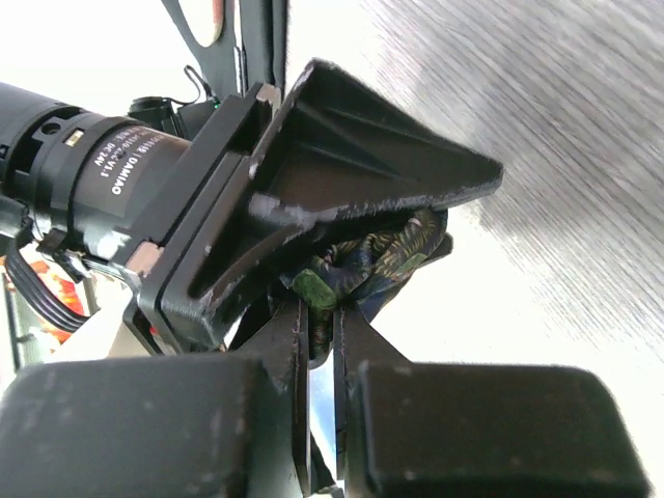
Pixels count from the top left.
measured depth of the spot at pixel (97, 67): 728 mm
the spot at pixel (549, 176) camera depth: 150 mm
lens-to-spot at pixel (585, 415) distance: 32 mm
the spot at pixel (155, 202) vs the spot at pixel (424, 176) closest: The spot at pixel (155, 202)
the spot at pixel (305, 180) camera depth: 138 mm
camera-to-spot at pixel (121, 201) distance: 135 mm
